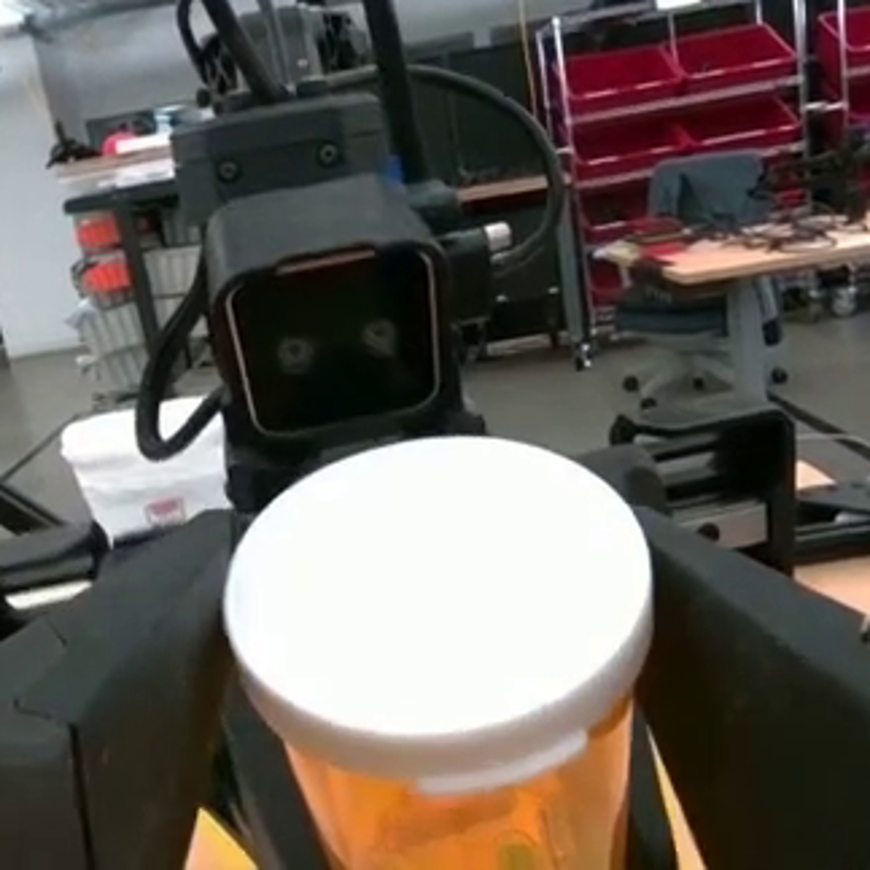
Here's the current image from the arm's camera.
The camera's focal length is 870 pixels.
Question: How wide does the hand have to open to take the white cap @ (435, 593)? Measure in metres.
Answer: 0.042 metres or so.

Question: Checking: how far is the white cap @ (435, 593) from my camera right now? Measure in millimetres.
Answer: The depth is 87 millimetres.

